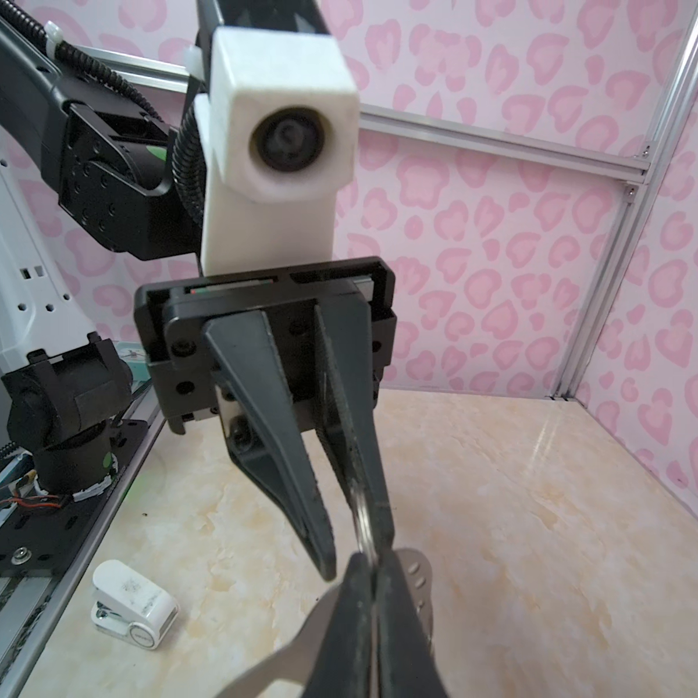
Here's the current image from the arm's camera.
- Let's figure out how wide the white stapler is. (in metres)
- The white stapler measures 0.062 m across.
